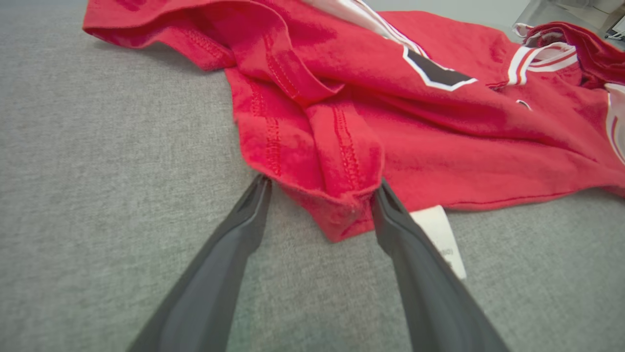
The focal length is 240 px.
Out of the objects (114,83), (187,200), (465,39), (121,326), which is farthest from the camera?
(465,39)

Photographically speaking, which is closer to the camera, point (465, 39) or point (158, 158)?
point (158, 158)

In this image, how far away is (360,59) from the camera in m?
0.133

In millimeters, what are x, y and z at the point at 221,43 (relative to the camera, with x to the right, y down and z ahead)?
(-56, -78, 146)

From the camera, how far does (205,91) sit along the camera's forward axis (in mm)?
141

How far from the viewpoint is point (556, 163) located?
0.142 meters

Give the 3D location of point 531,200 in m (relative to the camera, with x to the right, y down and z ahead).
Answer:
(0.130, 0.020, 0.136)

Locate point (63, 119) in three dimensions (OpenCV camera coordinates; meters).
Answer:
(-0.125, -0.024, 0.113)

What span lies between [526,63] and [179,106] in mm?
280

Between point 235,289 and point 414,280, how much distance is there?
5.1 cm

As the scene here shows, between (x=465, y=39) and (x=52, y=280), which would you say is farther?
(x=465, y=39)

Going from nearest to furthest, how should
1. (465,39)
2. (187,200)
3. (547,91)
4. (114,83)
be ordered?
(187,200) → (114,83) → (547,91) → (465,39)

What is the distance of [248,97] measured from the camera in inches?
5.25

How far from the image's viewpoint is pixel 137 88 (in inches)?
5.24

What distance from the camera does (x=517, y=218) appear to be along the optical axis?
12.8 centimetres

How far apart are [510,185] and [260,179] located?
141mm

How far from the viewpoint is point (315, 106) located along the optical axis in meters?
0.134

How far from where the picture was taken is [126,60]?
0.147 metres

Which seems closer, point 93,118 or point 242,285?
point 242,285

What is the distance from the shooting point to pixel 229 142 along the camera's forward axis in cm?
12.1

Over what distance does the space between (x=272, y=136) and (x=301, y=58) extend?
2.09 inches

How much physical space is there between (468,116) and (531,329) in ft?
0.369

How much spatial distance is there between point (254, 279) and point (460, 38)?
10.49 inches
